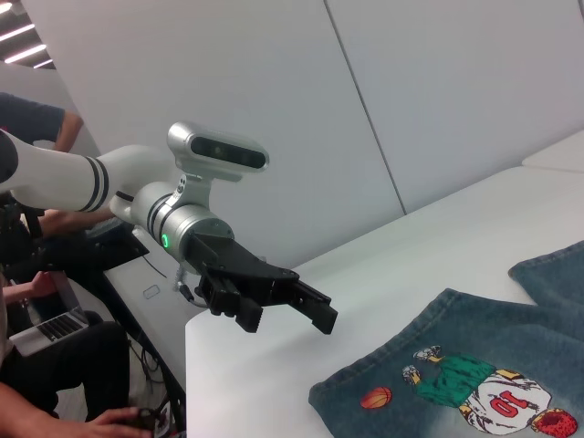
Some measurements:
Is the point at (x=470, y=273) at less than 30 cm from the camera? Return a boolean.
=> False
Let me know the depth of the point at (x=525, y=348). Answer in cm. Just the number.
=> 46.4
how far between the point at (x=143, y=300) and the point at (x=525, y=348)
Answer in cm. Just the number.
=> 124.0
what depth is the point at (x=42, y=23) at
Answer in cm. Just the number.
=> 79.3
Let me know the depth of the point at (x=193, y=349). Answer in cm. Just the number.
=> 76.4
From where the camera stands, is the point at (x=523, y=57) or the point at (x=288, y=320) closer?
=> point at (x=288, y=320)
Estimate the distance that separates the point at (x=470, y=273) and the point at (x=288, y=320). Answer in cm. Just the number.
=> 23.7
